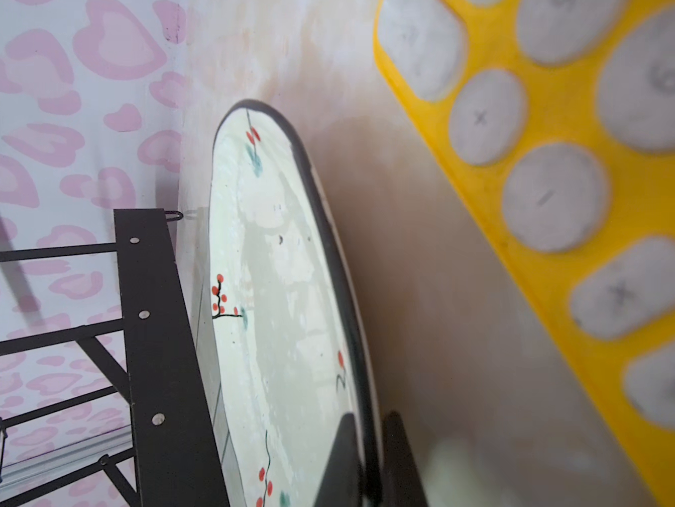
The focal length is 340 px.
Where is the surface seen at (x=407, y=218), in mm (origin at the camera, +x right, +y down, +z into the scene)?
(22, -10, 100)

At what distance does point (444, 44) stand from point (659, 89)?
4.2 cm

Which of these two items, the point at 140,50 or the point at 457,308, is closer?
the point at 457,308

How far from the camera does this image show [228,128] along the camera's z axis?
0.15m

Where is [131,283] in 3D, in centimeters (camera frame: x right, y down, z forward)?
(-19.5, 2.6, 34.4)

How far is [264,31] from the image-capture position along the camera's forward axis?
0.583 ft

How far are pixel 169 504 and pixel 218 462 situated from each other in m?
0.04

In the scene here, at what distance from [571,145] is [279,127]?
86 millimetres

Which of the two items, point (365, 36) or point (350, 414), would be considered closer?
point (350, 414)

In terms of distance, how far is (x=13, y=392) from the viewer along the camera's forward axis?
66.2 centimetres

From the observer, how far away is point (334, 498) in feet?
0.22

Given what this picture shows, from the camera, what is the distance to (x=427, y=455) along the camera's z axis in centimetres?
10.3

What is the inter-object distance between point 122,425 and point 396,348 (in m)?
1.05

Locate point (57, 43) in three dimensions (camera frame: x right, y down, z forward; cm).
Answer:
(-26.2, -18.6, 33.8)

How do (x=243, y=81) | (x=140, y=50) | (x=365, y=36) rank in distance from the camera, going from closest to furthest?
(x=365, y=36) → (x=243, y=81) → (x=140, y=50)

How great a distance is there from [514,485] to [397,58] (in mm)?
102

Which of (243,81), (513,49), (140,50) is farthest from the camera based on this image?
(140,50)

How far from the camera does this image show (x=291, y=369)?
16.0cm

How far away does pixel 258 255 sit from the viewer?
0.18 meters

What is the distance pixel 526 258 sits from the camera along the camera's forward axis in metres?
0.06

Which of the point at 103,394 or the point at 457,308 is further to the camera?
the point at 103,394

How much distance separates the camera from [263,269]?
0.18 metres

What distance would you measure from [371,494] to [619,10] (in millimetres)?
88
